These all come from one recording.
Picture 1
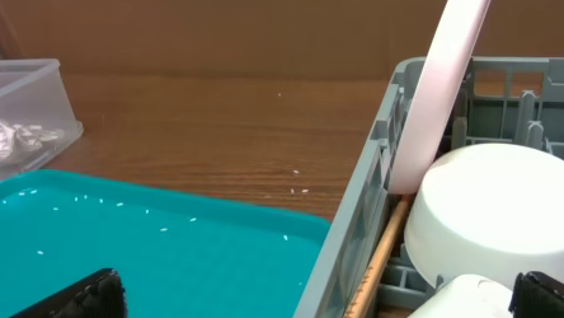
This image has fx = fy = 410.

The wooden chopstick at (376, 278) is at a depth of 0.232m.
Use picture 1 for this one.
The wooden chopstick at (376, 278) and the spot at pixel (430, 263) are 0.031m apart.
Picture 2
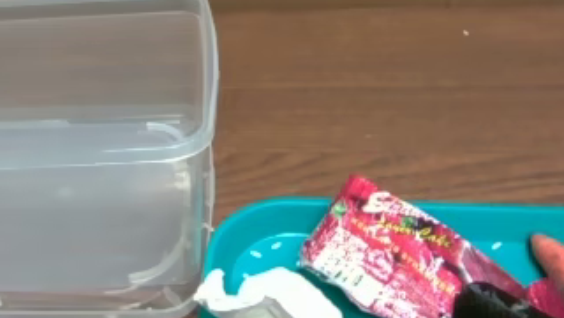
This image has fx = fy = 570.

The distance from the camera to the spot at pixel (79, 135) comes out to 0.411m.
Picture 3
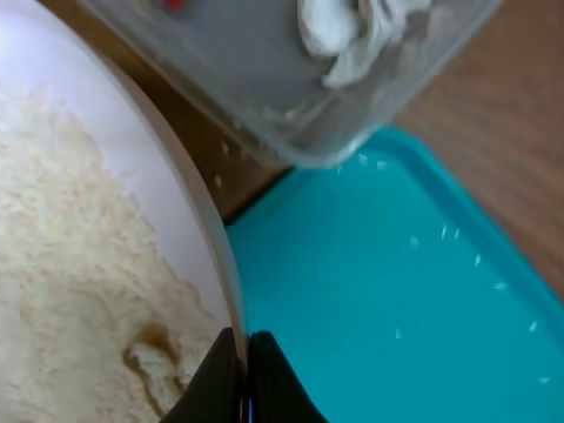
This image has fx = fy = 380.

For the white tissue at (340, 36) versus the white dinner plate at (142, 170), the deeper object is the white tissue.
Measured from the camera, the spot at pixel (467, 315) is 0.282m away.
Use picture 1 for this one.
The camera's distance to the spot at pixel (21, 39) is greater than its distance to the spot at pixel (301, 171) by 0.454m.
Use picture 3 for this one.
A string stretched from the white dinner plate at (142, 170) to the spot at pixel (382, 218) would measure 0.197m.
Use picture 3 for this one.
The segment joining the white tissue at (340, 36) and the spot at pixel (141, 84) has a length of 0.135m.
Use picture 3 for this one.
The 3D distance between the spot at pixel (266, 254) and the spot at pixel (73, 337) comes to 0.161m.
